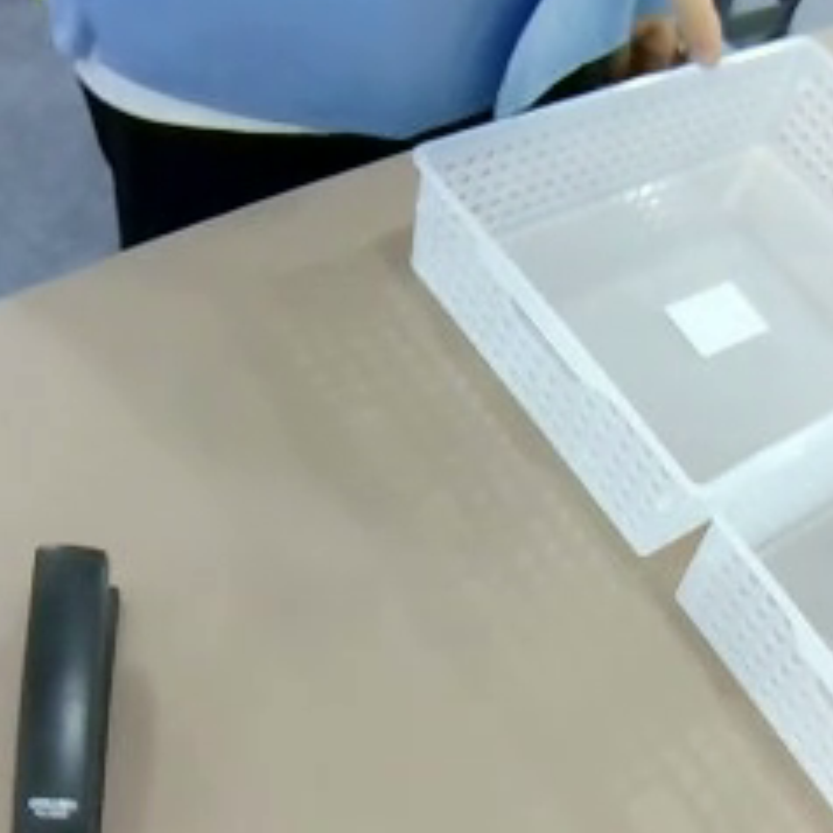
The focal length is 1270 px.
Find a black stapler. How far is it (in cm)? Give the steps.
Position in the image: (78, 600)
Edges: (23, 706), (106, 712)
Span in the image = sqrt((106 - 23)^2 + (712 - 706)^2) = 83 px
True span: about 3.0 cm
Depth = focal length * true span / span in the image = 1270 * 3.0 / 83 = 45.9 cm
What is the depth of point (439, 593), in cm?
54.2
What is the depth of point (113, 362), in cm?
56.9
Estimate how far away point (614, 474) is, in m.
0.555
